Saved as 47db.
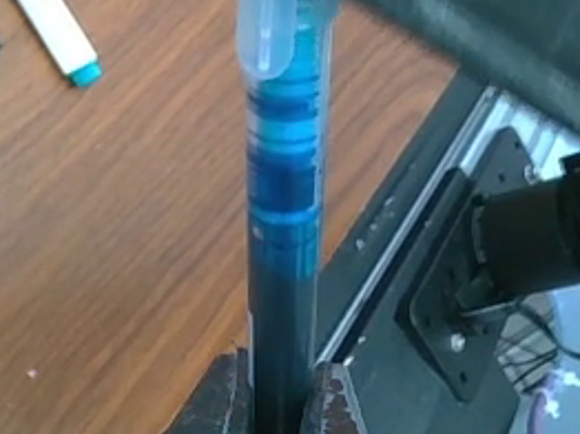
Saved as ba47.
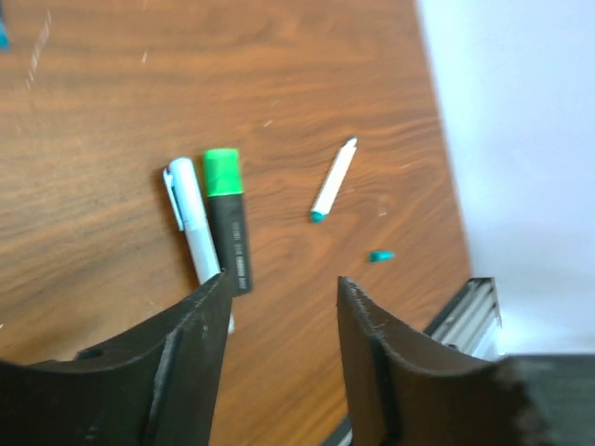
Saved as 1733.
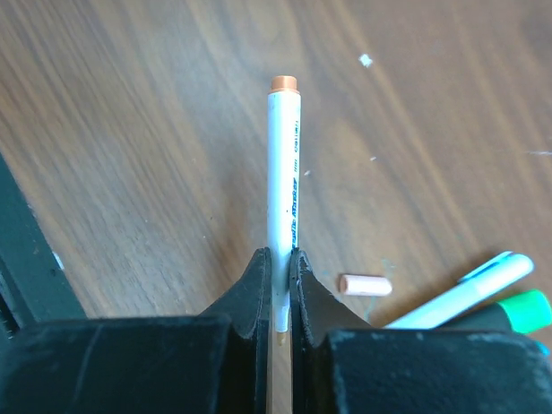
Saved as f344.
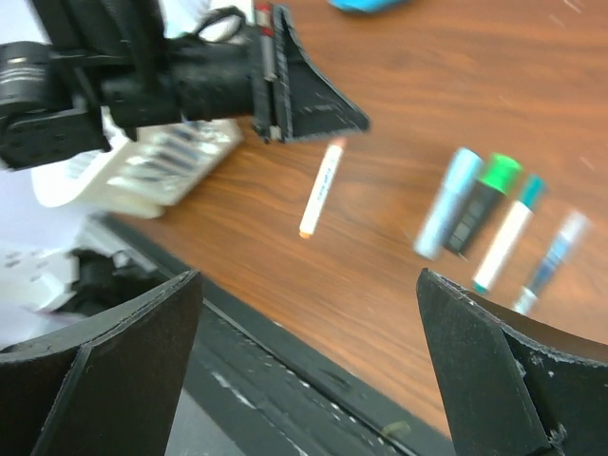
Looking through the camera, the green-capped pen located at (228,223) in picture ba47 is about 0.254 m away.
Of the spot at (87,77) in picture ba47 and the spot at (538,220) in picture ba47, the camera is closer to the spot at (87,77) in picture ba47.
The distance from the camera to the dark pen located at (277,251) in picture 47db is 0.110 m.
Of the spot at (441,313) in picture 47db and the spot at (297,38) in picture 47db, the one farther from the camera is the spot at (441,313) in picture 47db.
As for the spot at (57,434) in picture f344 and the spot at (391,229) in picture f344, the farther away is the spot at (391,229) in picture f344.
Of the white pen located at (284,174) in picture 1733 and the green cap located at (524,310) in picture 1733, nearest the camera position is the white pen.
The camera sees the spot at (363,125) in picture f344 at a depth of 0.328 m.
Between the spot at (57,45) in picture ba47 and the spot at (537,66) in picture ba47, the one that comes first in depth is the spot at (57,45) in picture ba47.
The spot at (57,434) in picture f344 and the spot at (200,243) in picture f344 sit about 0.527 m from each other.
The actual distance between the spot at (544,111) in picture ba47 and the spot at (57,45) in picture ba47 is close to 0.598 m.
